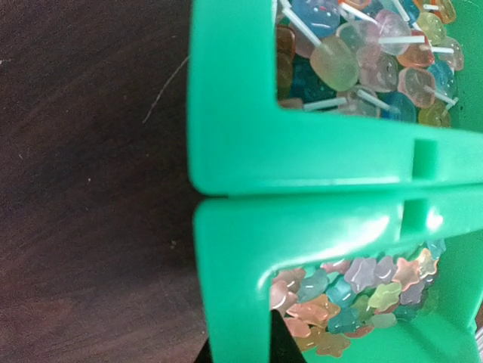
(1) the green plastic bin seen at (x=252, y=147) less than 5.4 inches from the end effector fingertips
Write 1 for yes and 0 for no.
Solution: 1
